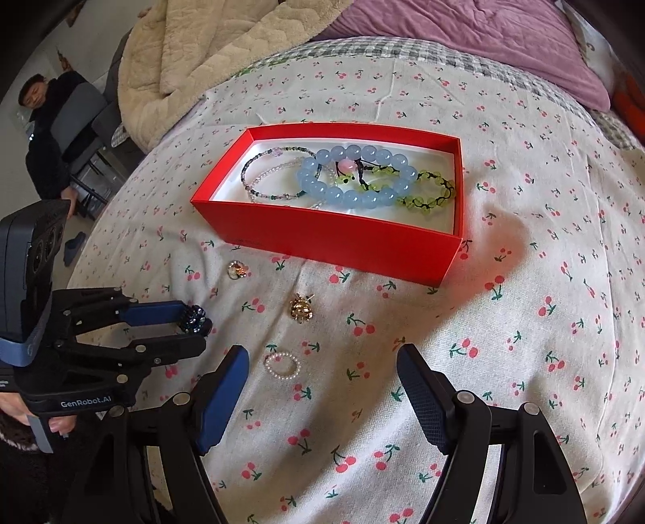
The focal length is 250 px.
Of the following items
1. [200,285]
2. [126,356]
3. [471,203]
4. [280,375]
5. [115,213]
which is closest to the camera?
[126,356]

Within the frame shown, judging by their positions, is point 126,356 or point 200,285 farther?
point 200,285

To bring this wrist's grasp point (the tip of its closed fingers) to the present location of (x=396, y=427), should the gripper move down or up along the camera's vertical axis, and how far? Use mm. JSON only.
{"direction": "down", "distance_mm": 42}

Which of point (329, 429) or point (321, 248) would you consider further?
point (321, 248)

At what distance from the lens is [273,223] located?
0.15 metres

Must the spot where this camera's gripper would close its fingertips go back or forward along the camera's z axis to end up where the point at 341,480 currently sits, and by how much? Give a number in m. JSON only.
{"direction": "back", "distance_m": 0.024}

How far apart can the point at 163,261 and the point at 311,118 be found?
239 mm

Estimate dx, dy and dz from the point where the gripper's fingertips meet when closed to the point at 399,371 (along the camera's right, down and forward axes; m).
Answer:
(0.035, 0.005, -0.021)

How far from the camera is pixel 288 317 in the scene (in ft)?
0.54

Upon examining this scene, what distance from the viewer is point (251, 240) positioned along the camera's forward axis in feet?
0.60

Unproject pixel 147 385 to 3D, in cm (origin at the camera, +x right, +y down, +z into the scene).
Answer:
(-14.8, 8.5, 15.8)

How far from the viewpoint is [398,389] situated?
115 mm

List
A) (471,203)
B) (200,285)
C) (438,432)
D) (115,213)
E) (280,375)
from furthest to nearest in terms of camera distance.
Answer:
(115,213), (200,285), (471,203), (280,375), (438,432)

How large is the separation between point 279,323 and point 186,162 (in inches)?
11.42

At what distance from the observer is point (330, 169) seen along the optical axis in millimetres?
163

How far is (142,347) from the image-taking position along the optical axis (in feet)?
0.38

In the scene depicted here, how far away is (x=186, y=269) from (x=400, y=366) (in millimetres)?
189

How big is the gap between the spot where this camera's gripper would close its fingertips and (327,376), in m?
0.02

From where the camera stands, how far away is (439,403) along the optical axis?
0.229 feet

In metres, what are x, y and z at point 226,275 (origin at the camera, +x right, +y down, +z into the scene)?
(-0.079, -0.007, 0.191)

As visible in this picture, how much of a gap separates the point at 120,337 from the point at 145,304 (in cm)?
7.5

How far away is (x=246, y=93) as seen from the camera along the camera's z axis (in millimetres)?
348

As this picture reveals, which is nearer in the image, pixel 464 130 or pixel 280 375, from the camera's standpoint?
pixel 280 375

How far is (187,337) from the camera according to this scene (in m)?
0.14

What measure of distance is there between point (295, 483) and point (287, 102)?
1.283ft

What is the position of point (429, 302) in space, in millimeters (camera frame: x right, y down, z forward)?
(67, 12, 149)

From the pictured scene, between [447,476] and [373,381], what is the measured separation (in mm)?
94
